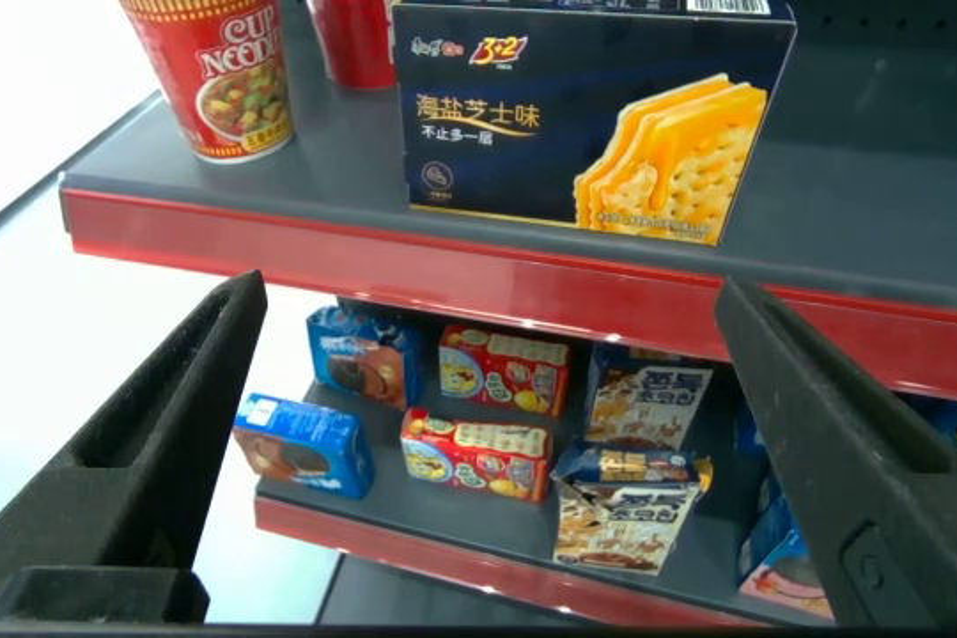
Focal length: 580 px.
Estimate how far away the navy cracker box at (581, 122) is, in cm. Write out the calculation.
True size ≈ 15.4 cm
Edge pixels: (403, 122), (761, 122)
Apparent size = 761 - 403 = 358 px
Depth = focal length * true size / apparent size = 580 * 15.4 / 358 = 24.9 cm
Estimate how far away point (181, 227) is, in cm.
33.2
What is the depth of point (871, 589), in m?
0.079
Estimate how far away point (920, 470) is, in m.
0.080
